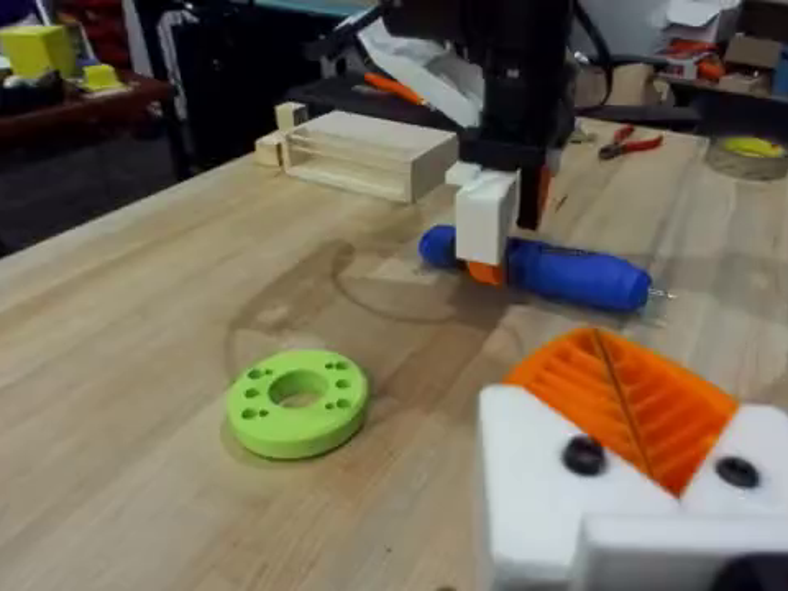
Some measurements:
Question: open gripper how much for the lime green disc?
A) 8.7 cm
B) 16.9 cm
C) 33.0 cm
Answer: A) 8.7 cm

Question: depth from camera for the lime green disc
A) 40.6 cm
B) 26.4 cm
Answer: A) 40.6 cm

